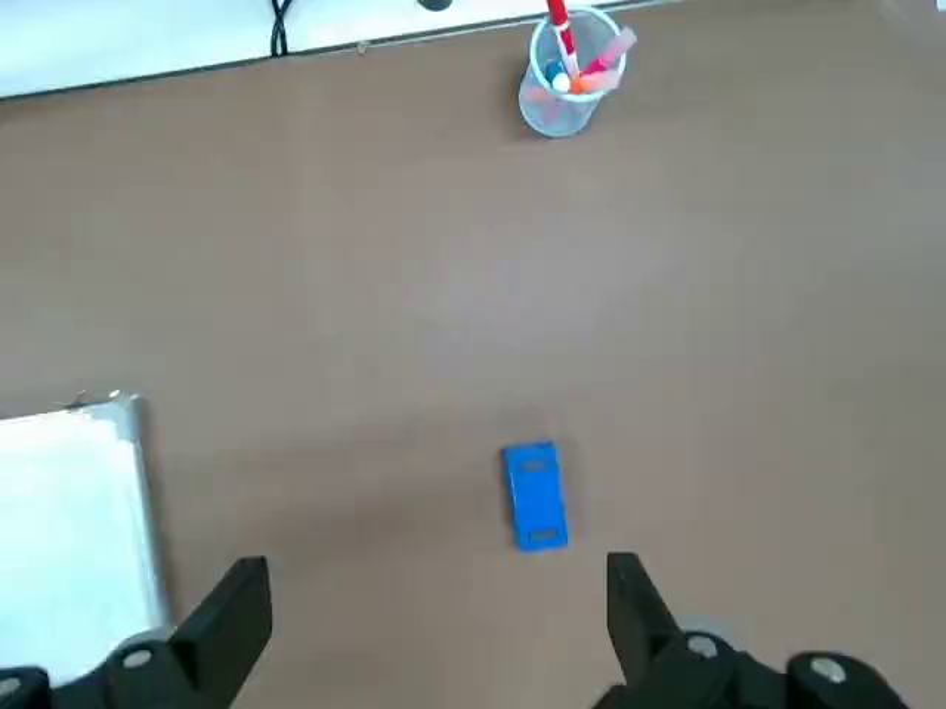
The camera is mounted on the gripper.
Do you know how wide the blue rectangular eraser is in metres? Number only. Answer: 0.051
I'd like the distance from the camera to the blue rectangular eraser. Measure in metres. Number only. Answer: 0.598
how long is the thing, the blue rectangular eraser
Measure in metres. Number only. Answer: 0.113
